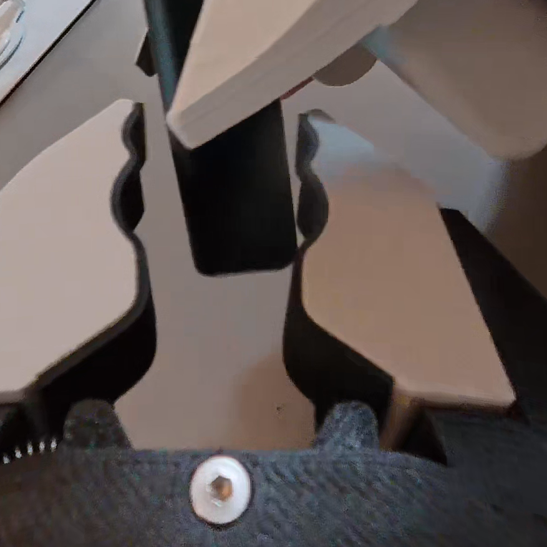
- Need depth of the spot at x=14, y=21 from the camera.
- approximately 41.4 centimetres
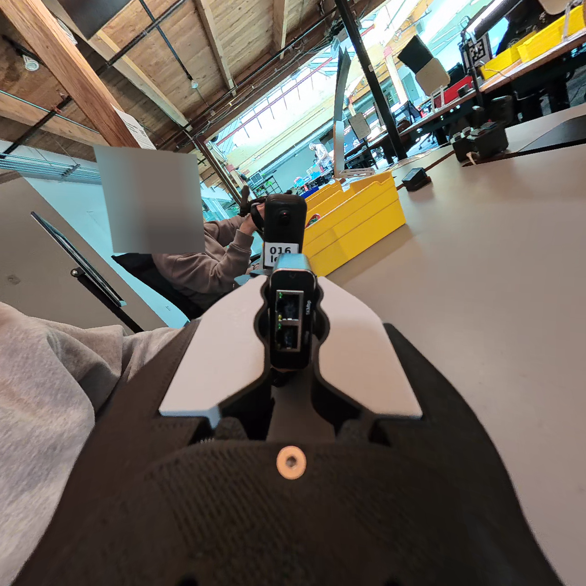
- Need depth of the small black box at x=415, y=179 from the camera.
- approximately 60.9 centimetres
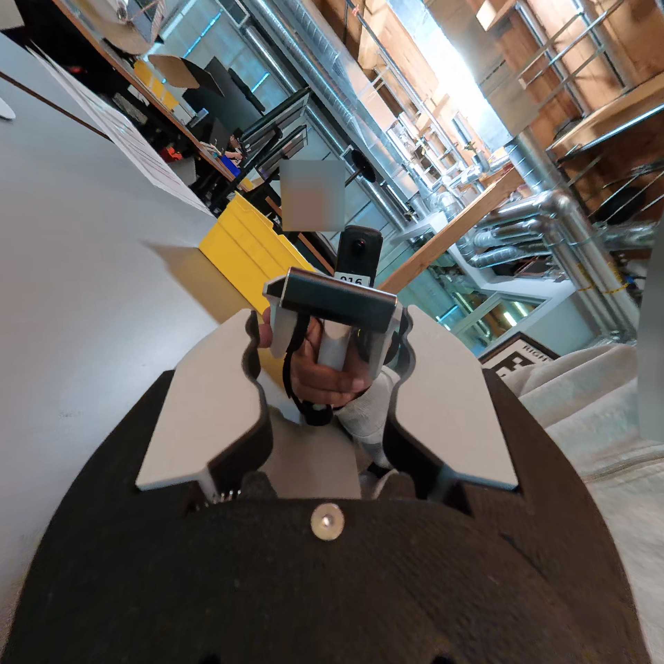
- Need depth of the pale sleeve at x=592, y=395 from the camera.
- approximately 32.3 centimetres
